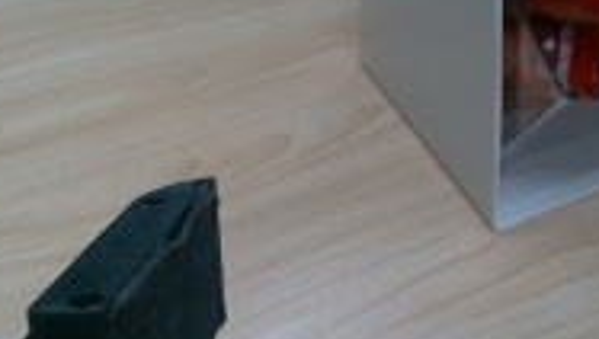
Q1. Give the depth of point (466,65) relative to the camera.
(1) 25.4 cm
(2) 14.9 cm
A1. 1

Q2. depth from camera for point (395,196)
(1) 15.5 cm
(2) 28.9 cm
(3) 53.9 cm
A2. 2

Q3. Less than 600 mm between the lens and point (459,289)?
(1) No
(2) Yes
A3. 2

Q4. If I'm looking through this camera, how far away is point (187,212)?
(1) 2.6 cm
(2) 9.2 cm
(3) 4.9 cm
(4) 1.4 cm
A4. 2

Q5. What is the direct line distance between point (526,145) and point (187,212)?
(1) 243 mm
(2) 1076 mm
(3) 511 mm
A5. 1

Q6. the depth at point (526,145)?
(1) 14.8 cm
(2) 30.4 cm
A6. 2

